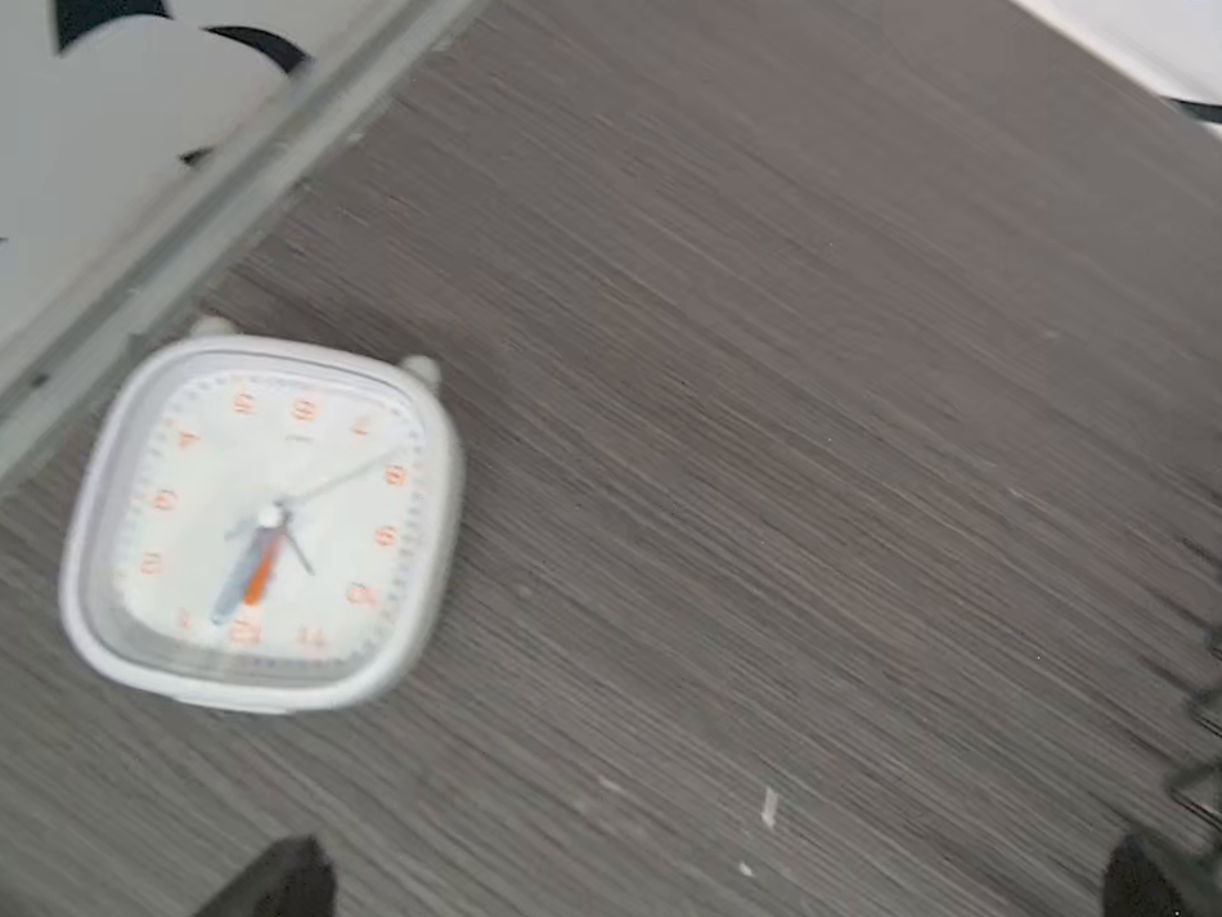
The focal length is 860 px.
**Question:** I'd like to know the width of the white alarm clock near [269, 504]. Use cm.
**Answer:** About 9.5 cm

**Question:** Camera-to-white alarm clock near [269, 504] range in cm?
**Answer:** About 23.8 cm

